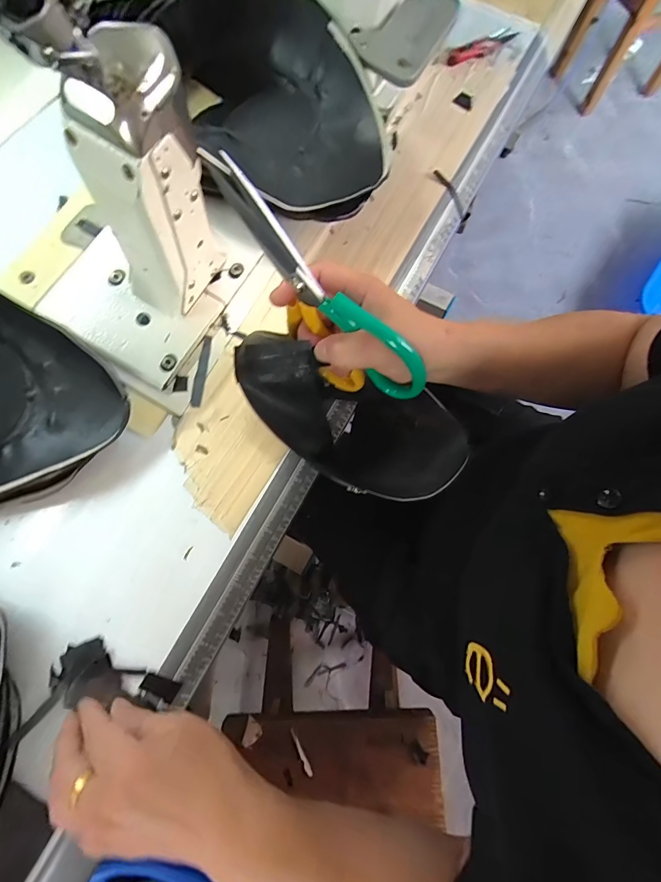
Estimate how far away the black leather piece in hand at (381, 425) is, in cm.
35.8
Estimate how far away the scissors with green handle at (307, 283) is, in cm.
26.1
